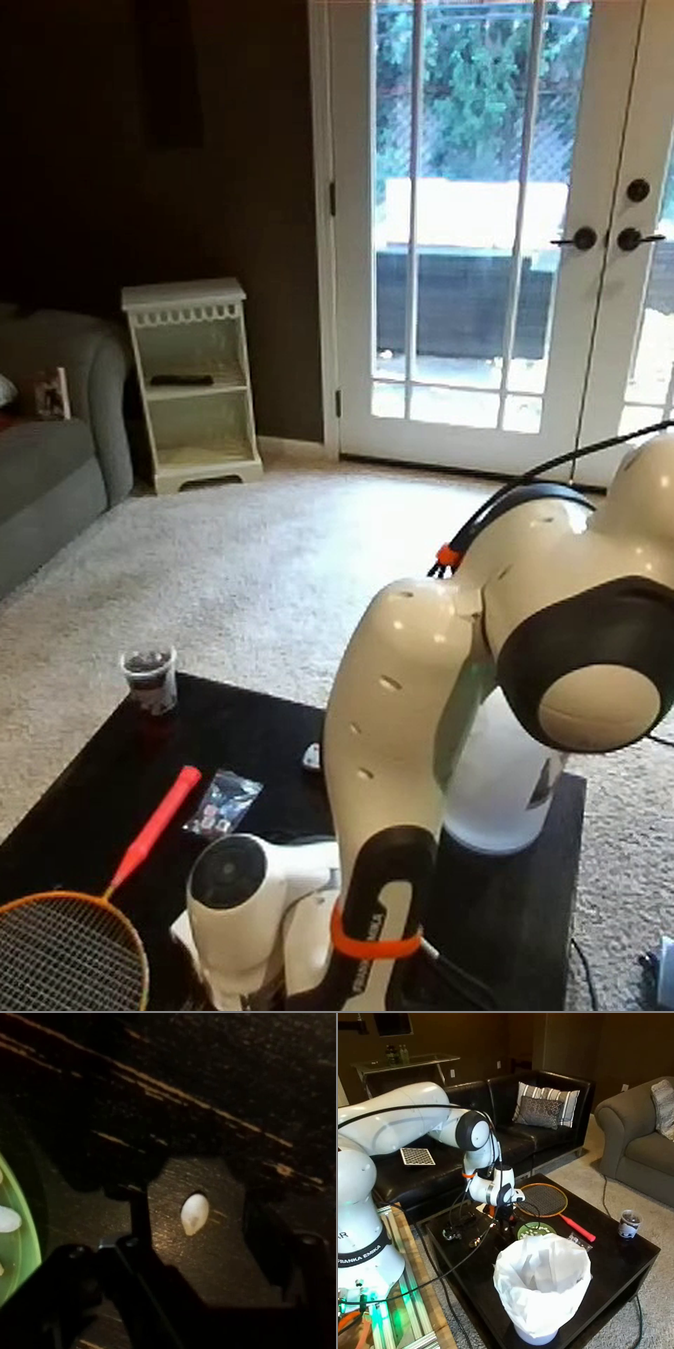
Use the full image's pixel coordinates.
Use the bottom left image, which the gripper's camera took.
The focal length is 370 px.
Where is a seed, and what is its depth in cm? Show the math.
Pixel: (195, 1213)
Edge pixels: (189, 1235), (200, 1191)
Span in pixels = sqrt((200 - 189)^2 + (1235 - 1191)^2) = 45 px
Real span: about 2.2 cm
Depth = focal length * real span / span in pixels = 370 * 2.2 / 45 = 18.1 cm
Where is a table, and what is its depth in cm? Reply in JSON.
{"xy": [186, 1060], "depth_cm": 15.0}
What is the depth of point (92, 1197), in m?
0.17
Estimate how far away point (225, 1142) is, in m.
0.16
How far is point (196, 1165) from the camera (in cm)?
16.6
